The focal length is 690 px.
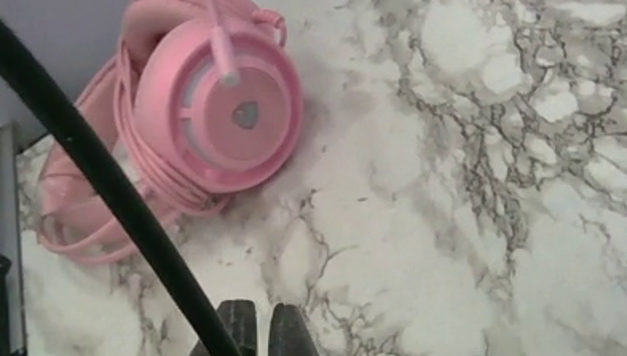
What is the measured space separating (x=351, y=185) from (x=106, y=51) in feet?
1.11

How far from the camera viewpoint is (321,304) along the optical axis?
0.37m

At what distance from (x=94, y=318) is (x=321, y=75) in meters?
0.23

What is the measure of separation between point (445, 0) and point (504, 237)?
0.671 ft

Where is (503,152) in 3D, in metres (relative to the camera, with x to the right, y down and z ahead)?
(0.103, -0.013, 0.381)

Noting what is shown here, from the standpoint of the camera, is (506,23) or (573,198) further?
(506,23)

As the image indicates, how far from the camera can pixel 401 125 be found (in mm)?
429

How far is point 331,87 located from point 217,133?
0.11 m

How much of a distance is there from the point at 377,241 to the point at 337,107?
12.0 centimetres

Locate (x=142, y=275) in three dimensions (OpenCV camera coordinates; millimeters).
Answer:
(-112, 64, 447)

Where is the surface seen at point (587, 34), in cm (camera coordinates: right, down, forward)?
(15.7, -8.2, 40.8)

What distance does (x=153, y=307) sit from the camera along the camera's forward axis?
42.3cm

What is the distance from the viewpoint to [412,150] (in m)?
0.41

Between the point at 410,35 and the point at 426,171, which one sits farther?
the point at 410,35

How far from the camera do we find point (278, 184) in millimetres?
444

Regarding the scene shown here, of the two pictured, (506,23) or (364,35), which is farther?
(364,35)

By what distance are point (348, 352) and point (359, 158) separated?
12.9 cm

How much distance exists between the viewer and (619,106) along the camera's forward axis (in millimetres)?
367

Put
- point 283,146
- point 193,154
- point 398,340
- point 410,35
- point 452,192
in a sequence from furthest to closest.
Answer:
1. point 410,35
2. point 283,146
3. point 193,154
4. point 452,192
5. point 398,340

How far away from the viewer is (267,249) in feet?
1.35

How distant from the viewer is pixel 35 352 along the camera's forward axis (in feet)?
1.46

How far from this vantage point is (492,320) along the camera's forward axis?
32.2 cm

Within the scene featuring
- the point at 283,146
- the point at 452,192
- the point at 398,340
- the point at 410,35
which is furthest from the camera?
the point at 410,35
